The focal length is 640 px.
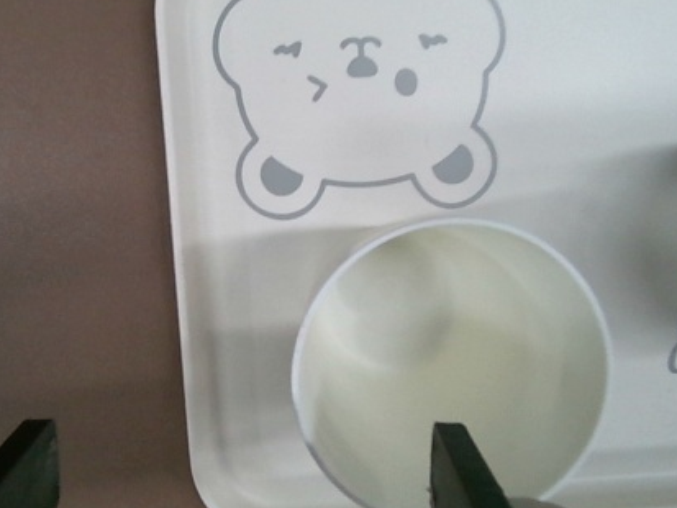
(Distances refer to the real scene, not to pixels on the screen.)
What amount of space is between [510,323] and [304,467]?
93 millimetres

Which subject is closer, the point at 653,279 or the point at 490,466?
the point at 490,466

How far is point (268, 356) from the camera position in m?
0.23

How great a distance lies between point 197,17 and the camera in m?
0.21

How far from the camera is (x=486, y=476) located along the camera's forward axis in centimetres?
12.9

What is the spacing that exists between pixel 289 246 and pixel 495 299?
7.4 centimetres

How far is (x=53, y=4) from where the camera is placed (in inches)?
8.33

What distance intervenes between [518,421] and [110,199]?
15.3 centimetres

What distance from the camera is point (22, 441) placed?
134 mm

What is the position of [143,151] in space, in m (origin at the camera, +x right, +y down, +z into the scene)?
(-0.070, -0.037, 0.222)

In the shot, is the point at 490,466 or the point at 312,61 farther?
the point at 312,61

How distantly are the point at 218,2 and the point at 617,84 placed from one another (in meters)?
0.15

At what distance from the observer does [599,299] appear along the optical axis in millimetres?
245

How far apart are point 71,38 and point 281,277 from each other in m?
0.11

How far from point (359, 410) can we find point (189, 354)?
63mm

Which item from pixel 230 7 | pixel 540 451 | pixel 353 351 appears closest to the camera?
pixel 540 451

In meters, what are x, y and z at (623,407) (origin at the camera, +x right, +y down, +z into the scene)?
(0.107, 0.057, 0.252)

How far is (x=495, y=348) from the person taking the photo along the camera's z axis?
221mm

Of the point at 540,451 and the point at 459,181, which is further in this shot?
the point at 459,181

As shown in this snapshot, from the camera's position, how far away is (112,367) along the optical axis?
0.23m

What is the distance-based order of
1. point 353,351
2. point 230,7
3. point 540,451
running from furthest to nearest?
point 353,351 → point 230,7 → point 540,451

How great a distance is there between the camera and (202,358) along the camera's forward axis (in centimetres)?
23.0

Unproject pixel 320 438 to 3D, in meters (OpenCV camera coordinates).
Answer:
(-0.005, 0.046, 0.163)
